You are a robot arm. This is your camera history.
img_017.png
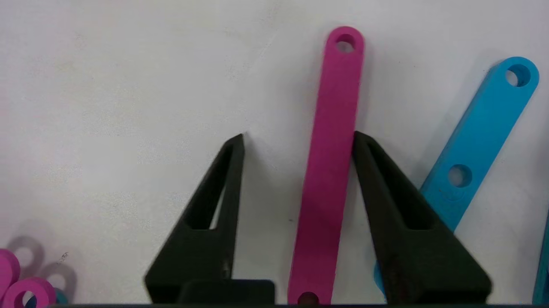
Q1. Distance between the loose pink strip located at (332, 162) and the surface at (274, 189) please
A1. 2.8 centimeters

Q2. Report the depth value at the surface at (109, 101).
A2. 13.1 centimeters

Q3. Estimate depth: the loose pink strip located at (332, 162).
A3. 11.8 centimeters

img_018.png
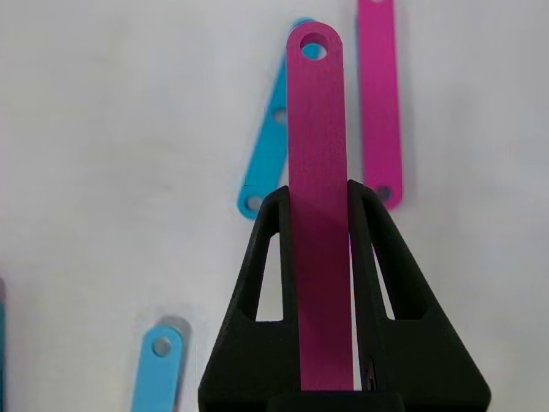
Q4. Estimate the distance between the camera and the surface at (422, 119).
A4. 21.7 centimeters

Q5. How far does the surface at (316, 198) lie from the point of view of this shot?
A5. 12.9 centimeters

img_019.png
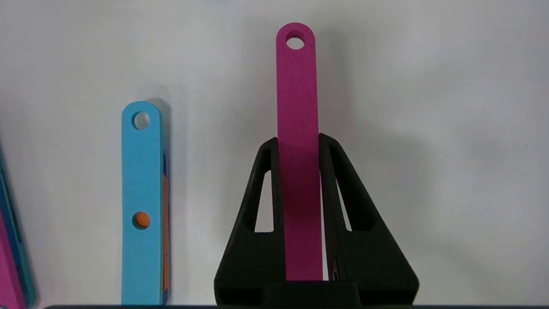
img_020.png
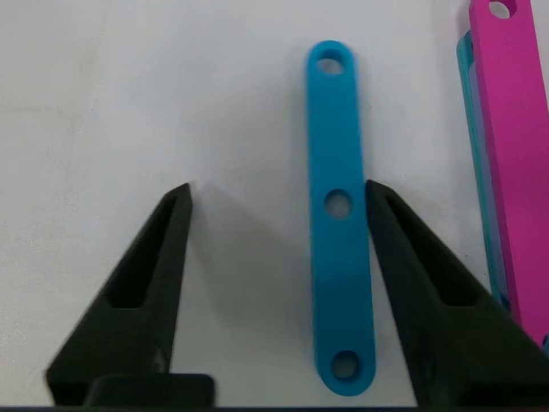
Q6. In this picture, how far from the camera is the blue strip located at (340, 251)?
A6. 11.9 centimeters

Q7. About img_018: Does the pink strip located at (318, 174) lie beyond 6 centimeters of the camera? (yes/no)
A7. yes

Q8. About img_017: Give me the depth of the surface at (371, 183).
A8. 10.9 centimeters

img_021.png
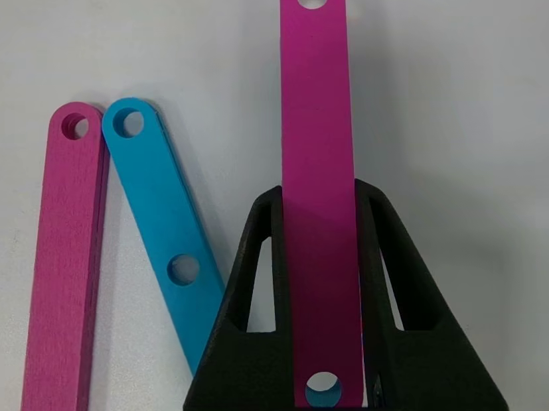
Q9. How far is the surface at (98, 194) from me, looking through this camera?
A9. 14.4 centimeters

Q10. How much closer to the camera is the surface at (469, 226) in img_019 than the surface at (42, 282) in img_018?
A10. 7.3 centimeters

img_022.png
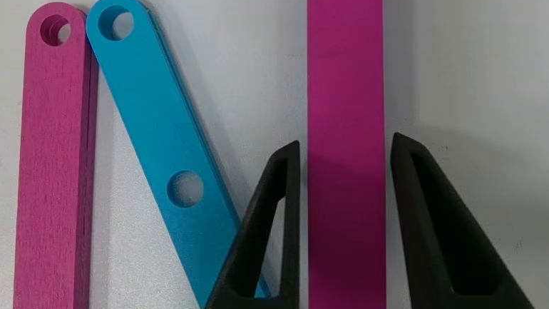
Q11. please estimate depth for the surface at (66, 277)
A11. 13.1 centimeters

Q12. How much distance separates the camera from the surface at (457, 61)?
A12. 12.7 centimeters

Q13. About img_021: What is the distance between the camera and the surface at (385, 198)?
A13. 12.0 centimeters

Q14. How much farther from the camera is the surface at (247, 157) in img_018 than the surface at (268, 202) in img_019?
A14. 7.1 centimeters

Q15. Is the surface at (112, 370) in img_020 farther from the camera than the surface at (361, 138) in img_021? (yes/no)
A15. no

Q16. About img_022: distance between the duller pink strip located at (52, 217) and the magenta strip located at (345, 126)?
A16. 8.6 centimeters

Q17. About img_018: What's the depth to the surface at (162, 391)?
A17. 18.9 centimeters

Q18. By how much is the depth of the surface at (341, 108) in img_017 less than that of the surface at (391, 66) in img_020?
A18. 2.3 centimeters

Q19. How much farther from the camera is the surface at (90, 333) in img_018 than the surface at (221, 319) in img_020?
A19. 8.7 centimeters

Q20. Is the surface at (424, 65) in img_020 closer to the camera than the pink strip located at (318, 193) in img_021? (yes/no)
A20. no

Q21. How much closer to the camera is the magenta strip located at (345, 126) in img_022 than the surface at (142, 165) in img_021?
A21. 2.4 centimeters

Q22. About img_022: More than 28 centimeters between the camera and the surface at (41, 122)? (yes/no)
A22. no

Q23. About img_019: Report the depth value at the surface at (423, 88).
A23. 14.3 centimeters

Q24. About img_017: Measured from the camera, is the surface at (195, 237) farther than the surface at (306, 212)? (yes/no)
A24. no

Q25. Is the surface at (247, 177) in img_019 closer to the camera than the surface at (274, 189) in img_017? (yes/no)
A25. no

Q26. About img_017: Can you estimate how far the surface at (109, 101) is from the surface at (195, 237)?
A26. 8.7 centimeters

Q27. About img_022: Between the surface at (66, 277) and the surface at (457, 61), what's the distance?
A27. 12.4 centimeters

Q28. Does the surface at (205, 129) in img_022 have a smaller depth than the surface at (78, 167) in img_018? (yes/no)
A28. yes

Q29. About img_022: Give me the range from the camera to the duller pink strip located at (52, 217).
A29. 13.4 centimeters

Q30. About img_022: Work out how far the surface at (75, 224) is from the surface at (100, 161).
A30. 1.9 centimeters

